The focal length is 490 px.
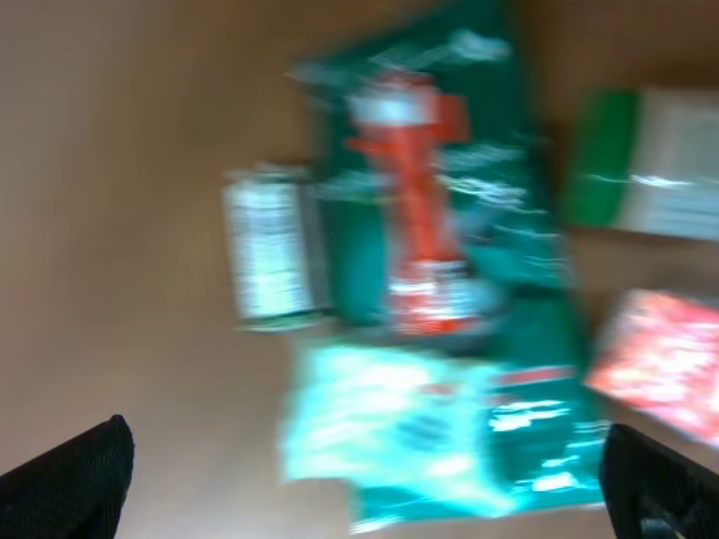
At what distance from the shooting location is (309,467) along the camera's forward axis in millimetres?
287

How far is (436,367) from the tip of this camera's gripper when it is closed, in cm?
17.8

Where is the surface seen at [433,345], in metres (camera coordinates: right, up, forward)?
(0.042, -0.043, 0.273)

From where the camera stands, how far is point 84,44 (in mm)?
419

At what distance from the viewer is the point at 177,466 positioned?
0.339 meters

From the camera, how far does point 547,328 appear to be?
25.8 centimetres

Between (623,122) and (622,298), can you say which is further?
(622,298)

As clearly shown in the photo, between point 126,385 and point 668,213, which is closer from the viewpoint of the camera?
point 668,213

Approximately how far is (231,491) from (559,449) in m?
0.210

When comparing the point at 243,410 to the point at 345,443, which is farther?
the point at 243,410

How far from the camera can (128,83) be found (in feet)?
1.372

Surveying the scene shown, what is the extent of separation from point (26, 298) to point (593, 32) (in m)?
0.476

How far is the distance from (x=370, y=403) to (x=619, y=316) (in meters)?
0.142

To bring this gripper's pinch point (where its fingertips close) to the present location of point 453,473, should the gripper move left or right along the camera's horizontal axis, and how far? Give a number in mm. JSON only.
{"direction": "right", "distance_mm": 48}

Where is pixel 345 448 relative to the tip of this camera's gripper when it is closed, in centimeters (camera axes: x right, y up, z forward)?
(-0.9, -6.7, 18.1)

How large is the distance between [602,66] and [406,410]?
0.760ft

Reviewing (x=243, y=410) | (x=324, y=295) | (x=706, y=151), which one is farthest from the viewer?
(x=243, y=410)

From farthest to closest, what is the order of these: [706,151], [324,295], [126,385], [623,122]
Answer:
[126,385], [324,295], [623,122], [706,151]

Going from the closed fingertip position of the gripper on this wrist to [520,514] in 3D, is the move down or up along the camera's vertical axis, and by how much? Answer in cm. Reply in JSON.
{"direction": "down", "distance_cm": 9.9}

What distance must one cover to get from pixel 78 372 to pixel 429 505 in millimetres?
290

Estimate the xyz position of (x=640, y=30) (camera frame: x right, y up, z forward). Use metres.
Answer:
(0.165, 0.140, 0.280)

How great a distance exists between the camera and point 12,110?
422mm

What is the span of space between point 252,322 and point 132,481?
147 millimetres

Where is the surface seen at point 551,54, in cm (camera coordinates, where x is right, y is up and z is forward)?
(11.9, 13.2, 29.5)

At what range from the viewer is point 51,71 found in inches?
16.57

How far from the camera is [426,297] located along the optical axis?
0.278m

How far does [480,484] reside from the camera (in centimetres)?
25.0
